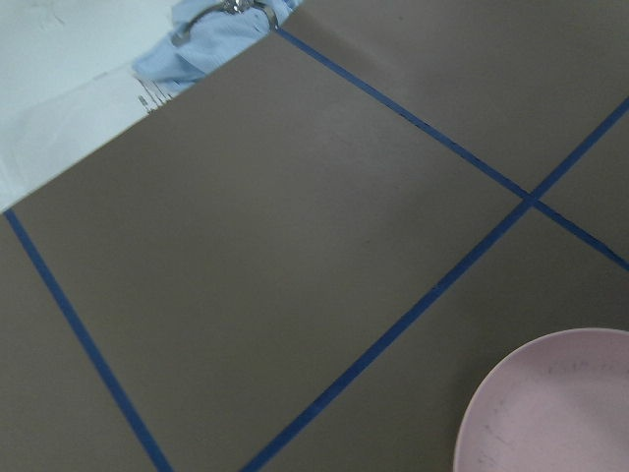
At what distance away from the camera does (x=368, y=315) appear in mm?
413

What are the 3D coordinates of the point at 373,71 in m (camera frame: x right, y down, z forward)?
(0.072, -0.204, 0.557)

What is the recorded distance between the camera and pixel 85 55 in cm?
76.8

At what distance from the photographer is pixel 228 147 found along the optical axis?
525 millimetres

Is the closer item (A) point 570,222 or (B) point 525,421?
(B) point 525,421

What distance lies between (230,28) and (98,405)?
567mm

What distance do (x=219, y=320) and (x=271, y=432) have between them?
0.11 m

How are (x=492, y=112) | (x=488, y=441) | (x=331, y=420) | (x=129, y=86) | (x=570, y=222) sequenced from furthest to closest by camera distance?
1. (x=129, y=86)
2. (x=492, y=112)
3. (x=570, y=222)
4. (x=331, y=420)
5. (x=488, y=441)

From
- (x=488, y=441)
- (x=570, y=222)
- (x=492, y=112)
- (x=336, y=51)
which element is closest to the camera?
(x=488, y=441)

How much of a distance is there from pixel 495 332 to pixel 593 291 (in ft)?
0.32

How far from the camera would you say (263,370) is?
40.0cm

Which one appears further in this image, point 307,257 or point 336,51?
point 336,51

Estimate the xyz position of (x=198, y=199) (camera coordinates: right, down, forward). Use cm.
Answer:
(-12.7, -4.3, 49.5)

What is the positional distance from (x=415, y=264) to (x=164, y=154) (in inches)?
12.24

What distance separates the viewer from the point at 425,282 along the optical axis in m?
0.42

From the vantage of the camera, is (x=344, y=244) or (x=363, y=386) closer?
(x=363, y=386)

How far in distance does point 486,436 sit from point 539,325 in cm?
10.8

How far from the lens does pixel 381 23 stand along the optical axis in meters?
0.60

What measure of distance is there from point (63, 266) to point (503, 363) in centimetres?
42.9

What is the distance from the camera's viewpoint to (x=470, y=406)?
1.151 ft

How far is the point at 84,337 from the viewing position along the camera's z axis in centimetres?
43.3

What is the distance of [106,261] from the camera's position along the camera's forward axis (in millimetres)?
470

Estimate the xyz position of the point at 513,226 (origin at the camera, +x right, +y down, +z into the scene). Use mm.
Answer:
(191, -12, 439)
